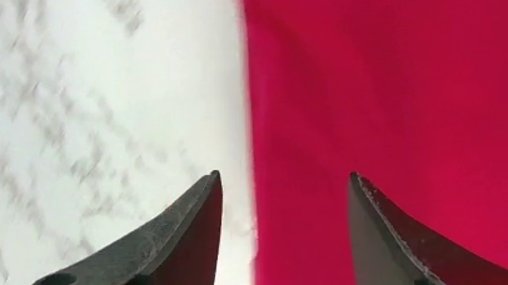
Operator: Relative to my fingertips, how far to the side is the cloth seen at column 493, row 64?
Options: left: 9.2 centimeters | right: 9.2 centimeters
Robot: right: 9.2 centimeters
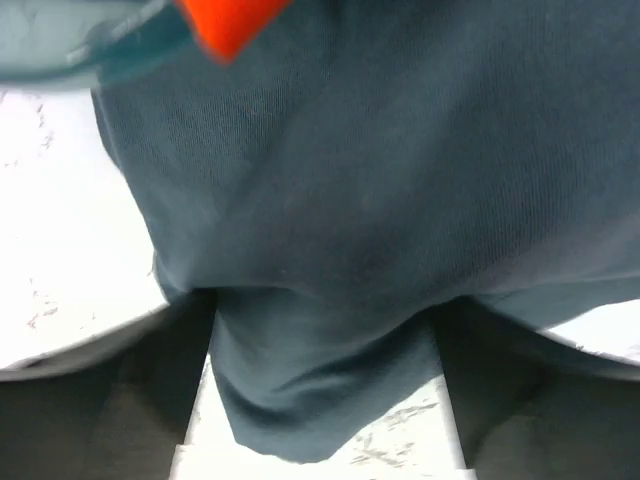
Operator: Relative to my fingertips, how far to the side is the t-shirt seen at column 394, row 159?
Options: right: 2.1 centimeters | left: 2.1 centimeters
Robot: right: 2.1 centimeters
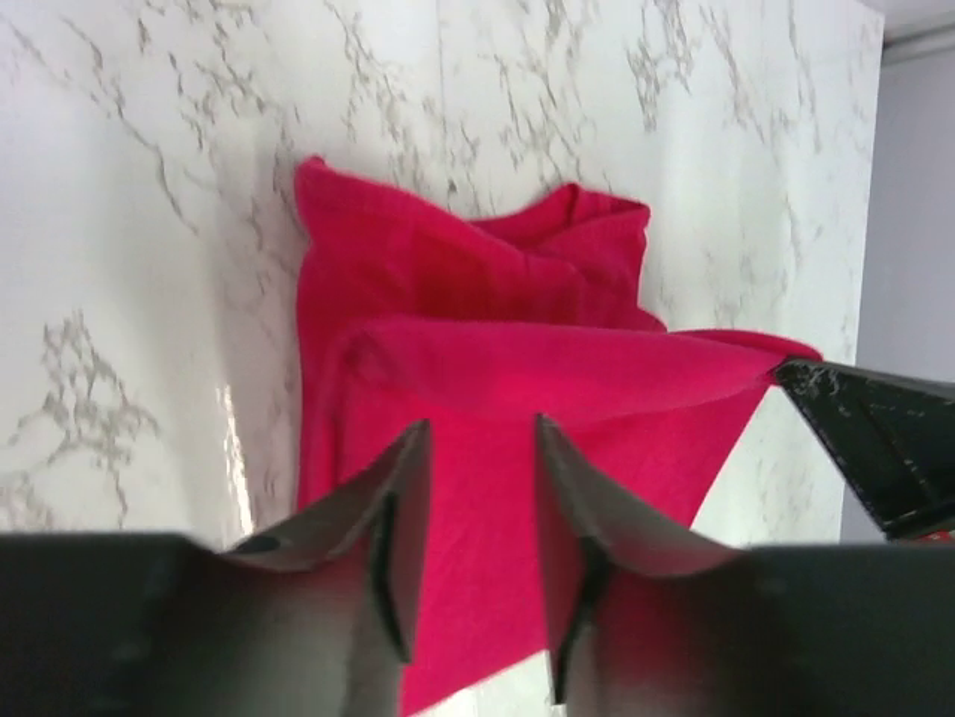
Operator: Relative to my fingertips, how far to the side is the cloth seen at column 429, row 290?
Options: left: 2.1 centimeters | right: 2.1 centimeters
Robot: left: 2.1 centimeters
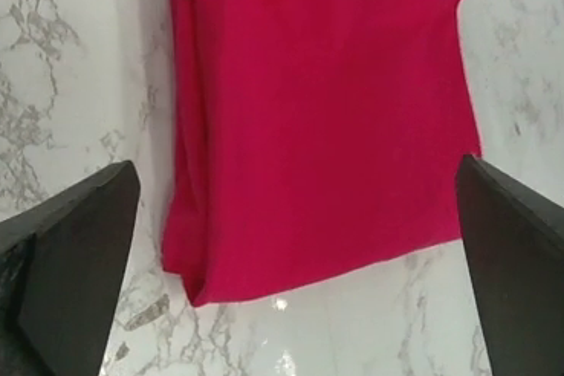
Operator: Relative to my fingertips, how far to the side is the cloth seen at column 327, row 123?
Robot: Right: 1.9 centimeters
